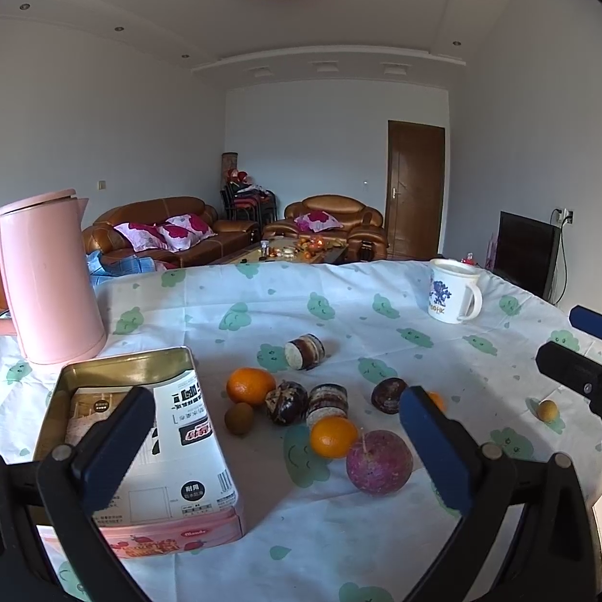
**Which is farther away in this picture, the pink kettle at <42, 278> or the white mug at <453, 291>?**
I think the white mug.

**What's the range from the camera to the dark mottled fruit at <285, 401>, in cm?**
Maybe 24.6 centimeters.

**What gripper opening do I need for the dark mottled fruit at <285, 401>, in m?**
Somewhere near 0.039 meters.

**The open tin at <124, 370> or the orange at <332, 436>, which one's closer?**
Closer: the orange

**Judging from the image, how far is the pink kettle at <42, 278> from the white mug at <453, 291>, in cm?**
~60.4 centimeters

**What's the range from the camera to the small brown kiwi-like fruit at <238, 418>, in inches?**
It's roughly 9.7 inches from the lens.

